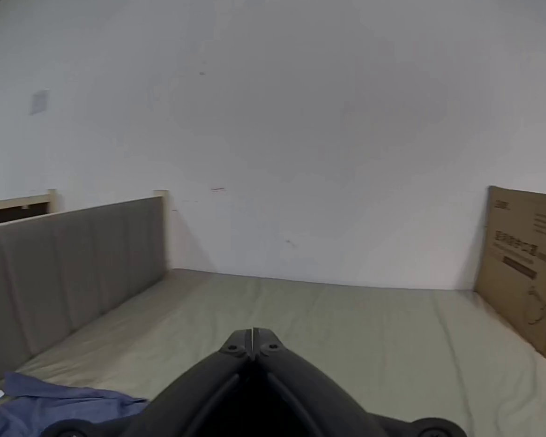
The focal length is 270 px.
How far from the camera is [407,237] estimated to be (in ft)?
3.51

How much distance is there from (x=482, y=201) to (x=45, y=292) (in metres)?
1.65

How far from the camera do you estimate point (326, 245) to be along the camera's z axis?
1.13 m

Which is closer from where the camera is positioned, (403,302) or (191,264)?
(403,302)

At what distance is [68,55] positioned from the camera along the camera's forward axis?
45.08 inches

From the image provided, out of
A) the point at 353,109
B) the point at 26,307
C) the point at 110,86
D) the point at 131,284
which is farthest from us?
the point at 110,86

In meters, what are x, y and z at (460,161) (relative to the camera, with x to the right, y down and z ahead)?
(0.831, -0.248, 0.983)

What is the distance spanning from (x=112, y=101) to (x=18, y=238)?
40.11 inches

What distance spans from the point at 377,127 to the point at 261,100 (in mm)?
503

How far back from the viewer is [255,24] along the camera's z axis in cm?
100.7

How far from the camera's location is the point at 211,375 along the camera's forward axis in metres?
0.07

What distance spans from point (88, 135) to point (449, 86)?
184.0 centimetres

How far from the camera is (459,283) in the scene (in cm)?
105.9

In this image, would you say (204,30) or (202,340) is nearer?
(202,340)

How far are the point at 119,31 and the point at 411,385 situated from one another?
77.03 inches

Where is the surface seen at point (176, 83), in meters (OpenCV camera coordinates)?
(-0.445, -0.644, 1.102)

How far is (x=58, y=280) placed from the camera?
1.831 ft

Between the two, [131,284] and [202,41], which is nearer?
[131,284]

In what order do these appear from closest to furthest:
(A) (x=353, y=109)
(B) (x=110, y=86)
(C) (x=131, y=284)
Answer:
1. (C) (x=131, y=284)
2. (A) (x=353, y=109)
3. (B) (x=110, y=86)

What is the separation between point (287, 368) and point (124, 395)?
568 mm

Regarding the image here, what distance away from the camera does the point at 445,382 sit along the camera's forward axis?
1.600ft

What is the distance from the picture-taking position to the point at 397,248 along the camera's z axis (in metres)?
1.08

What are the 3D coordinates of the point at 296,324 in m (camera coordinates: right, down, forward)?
(0.078, 0.330, 0.793)
